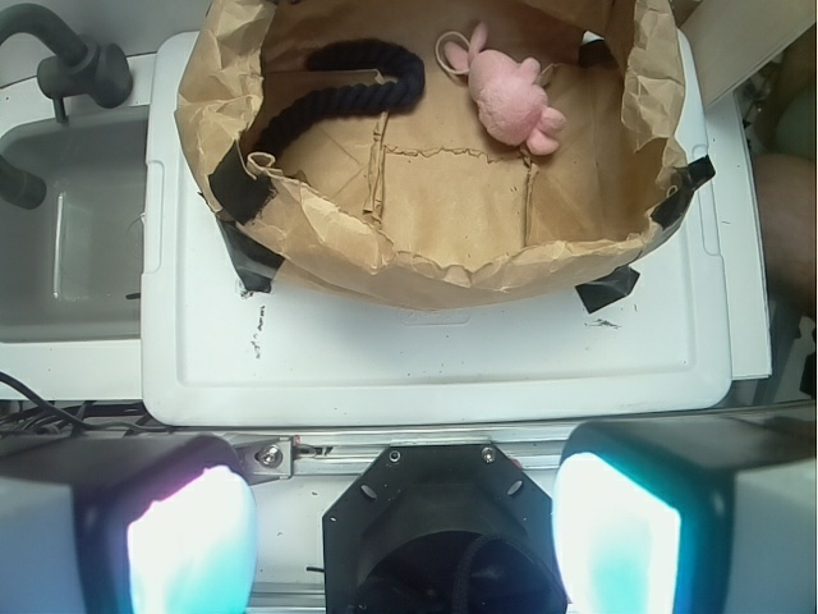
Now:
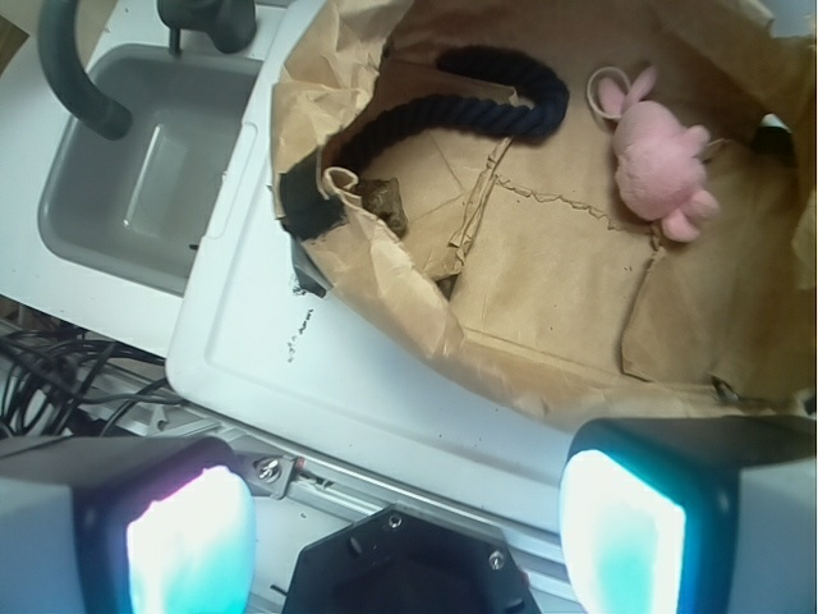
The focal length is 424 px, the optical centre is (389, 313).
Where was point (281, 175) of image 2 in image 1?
[210, 176]
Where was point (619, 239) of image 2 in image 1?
[499, 169]
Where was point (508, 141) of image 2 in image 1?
[385, 114]
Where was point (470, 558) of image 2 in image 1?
[467, 462]
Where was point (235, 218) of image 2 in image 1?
[167, 248]
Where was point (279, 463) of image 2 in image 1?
[278, 448]
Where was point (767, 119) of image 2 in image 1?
[585, 37]
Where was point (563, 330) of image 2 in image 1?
[478, 254]
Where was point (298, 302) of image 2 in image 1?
[248, 303]
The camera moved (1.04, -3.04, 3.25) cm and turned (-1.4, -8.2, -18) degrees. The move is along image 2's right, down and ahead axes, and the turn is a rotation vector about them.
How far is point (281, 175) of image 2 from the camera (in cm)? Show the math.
In image 1: (210, 176)
Lens distortion: small
With the camera's turn undone = (210, 176) rotated by (1.4, 8.2, 18) degrees = (326, 132)
Disparity in x = 326 − 281 = 45 px
Pixels from centre = 326 − 389 = -63 px
Depth = (focal length × move right − pixels from centre × move ahead) / disparity = (424 × 1.04 − (-63) × 3.25) / 45 = (440.96 − (-204.75)) / 45 = 645.71 / 45 = 14.3 cm
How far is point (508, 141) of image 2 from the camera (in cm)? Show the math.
In image 1: (385, 114)
Lens distortion: small
With the camera's turn undone = (385, 114) rotated by (1.4, 8.2, 18) degrees = (511, 116)
Disparity in y = 116 − 141 = -25 px
Pixels from centre = 116 − 313 = -197 px
Depth = (focal length × move down − pixels from centre × move ahead) / disparity = (424 × (-3.04) − (-197) × 3.25) / (-25) = (-1288.96 − (-640.25)) / (-25) = -648.71 / (-25) = 25.9 cm
